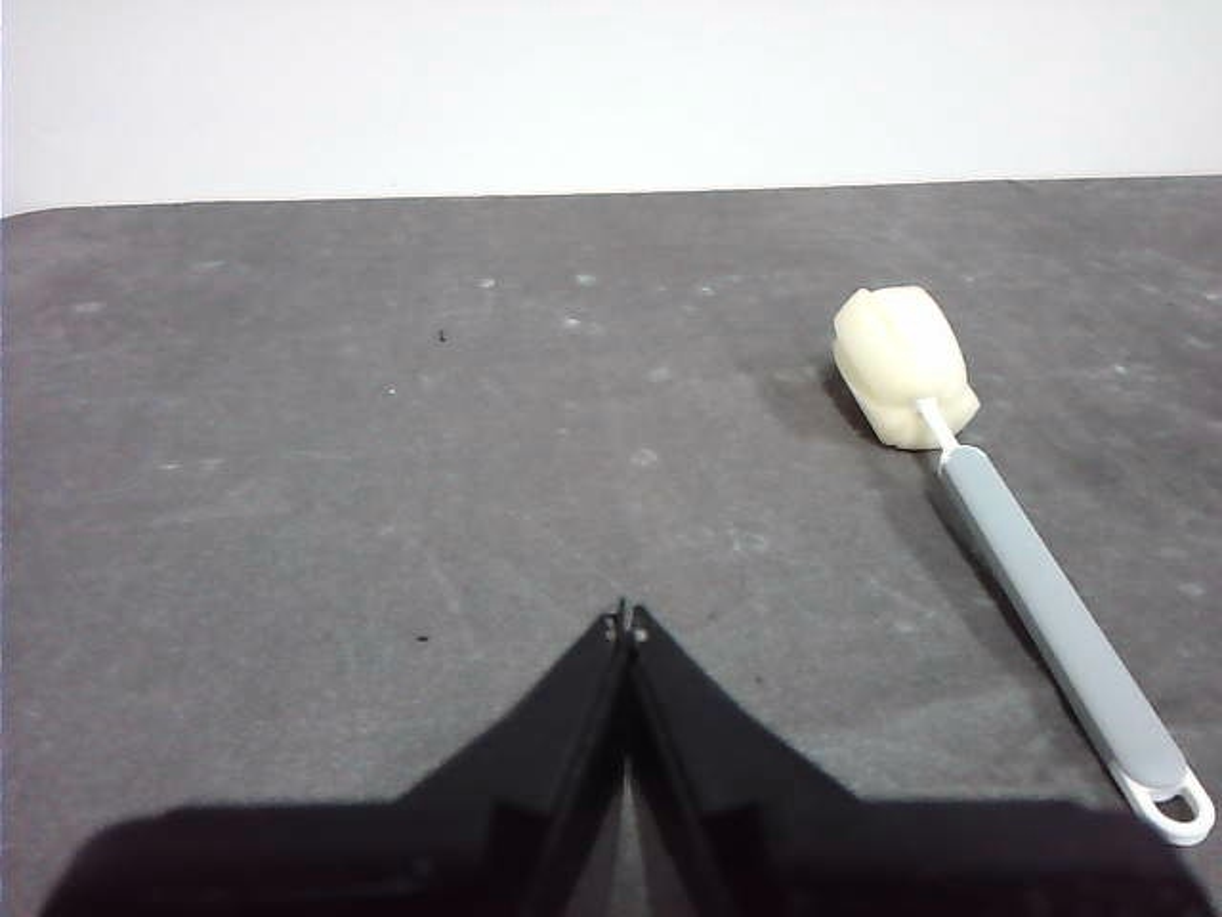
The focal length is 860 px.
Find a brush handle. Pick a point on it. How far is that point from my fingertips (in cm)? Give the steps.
Where the fingertips would meet: pixel (625, 635), depth ≈ 13.3 cm
Brush handle: pixel (1131, 736), depth ≈ 25.0 cm
Forward = object depth − fingertip depth = 25.0 − 13.3 = 11.7 cm
Right of the fingertips ≈ 14.5 cm
Down from the fingertips ≈ 5.2 cm
Distance = √(forward² + right² + down²) = √(11.7² + 14.5² + 5.2²) = 19.3 cm
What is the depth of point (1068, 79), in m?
0.754
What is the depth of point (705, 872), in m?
0.074
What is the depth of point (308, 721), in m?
0.264
